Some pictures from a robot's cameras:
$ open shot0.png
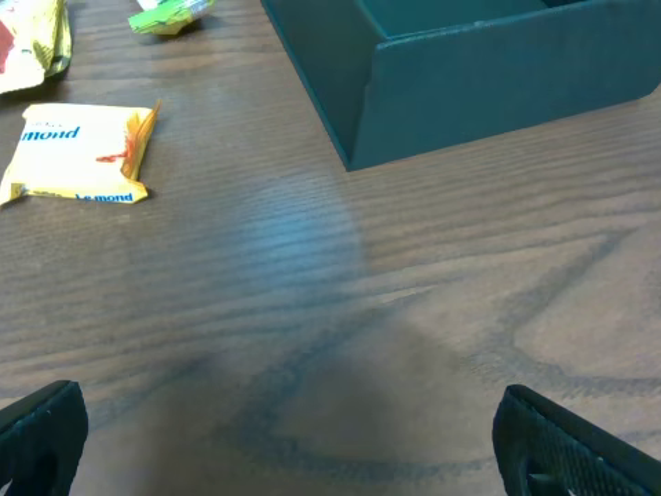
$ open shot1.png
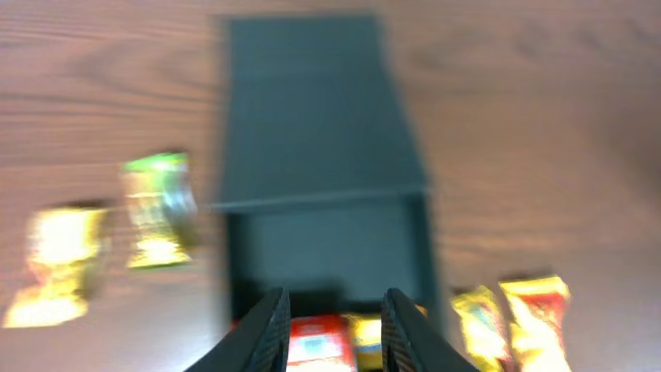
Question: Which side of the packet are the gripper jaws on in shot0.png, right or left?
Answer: right

